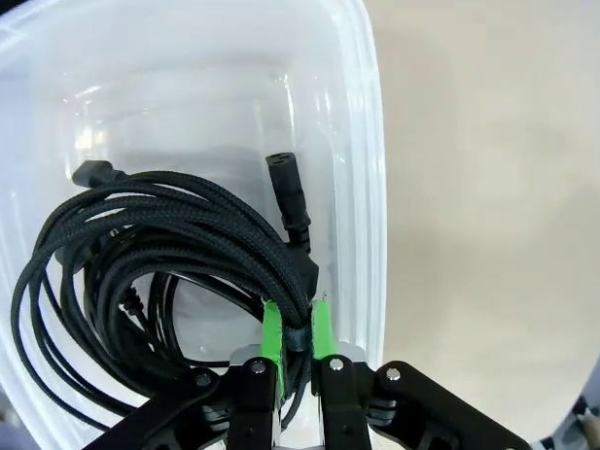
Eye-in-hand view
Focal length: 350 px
camera to pixel [359, 336] distance pls
I need it in cm.
The range from the camera to pixel [359, 336] is 14.1 cm.
Distance of the socket-ended power connector at pixel [288, 192] from camera < 7 cm?
no
depth from camera for pixel [582, 84]
I need it in cm.
Looking through the camera, pixel [582, 84] is about 21.1 cm away.
Which is closer to the camera if you compare pixel [422, 325] and pixel [72, 45]?
The nearer to the camera, of pixel [422, 325] and pixel [72, 45], is pixel [72, 45].
what depth is pixel [415, 209] at
I need it in cm.
Looking through the camera, pixel [415, 209] is about 23.8 cm away.
Please report the distance between the lens and pixel [201, 78]. I need it in cm.
Pixel [201, 78] appears at a camera distance of 19.7 cm.
Need depth of pixel [88, 430] from the camera. I need it in cm.
Looking through the camera, pixel [88, 430] is about 19.8 cm away.
